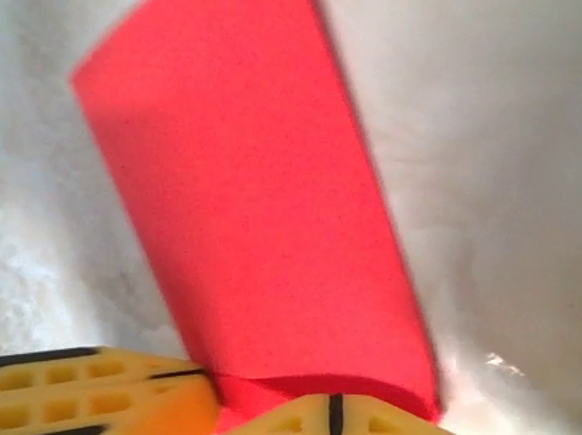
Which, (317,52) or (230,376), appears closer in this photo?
(317,52)

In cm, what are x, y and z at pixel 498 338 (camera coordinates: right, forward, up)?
(3.4, 9.2, -2.0)

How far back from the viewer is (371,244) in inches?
4.24

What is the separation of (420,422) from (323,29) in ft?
0.22

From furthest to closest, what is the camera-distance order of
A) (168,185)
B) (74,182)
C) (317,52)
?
(74,182) → (168,185) → (317,52)

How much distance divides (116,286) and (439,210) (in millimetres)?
148

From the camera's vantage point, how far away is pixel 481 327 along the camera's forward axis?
3.70 inches

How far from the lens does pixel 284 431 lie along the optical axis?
0.08 metres

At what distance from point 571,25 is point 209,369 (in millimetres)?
139

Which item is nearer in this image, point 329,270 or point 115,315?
point 329,270

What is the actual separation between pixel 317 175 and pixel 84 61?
0.10 m

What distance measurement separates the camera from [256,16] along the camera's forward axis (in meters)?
0.11

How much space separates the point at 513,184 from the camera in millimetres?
82

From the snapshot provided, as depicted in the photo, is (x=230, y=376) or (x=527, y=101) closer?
(x=527, y=101)

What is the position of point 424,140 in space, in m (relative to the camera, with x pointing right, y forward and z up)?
(0.022, 0.092, 0.013)

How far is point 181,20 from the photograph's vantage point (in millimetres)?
132

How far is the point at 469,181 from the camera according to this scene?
88 millimetres

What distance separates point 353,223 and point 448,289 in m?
0.02

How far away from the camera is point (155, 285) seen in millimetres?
186

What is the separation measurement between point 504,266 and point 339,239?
0.04 metres

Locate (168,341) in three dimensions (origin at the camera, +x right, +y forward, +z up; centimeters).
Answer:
(-4.0, 19.1, -4.1)

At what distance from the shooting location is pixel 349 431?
0.252ft

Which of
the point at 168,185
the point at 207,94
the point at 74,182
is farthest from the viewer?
the point at 74,182
